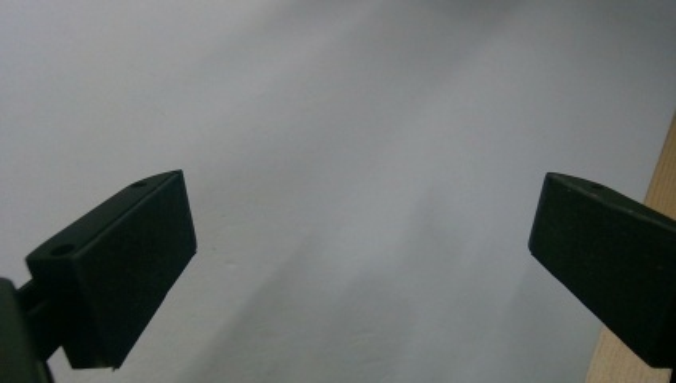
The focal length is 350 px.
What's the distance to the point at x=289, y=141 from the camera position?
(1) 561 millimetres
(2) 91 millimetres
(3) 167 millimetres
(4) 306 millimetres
(3)

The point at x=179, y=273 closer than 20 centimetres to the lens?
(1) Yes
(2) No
(1)

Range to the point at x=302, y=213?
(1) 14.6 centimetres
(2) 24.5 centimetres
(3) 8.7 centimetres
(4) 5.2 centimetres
(1)

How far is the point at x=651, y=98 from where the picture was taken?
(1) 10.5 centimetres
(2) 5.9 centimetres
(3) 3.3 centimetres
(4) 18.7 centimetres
(4)

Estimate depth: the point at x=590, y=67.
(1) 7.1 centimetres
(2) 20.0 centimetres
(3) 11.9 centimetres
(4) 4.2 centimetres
(2)

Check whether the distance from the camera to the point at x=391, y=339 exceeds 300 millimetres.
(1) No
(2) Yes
(1)

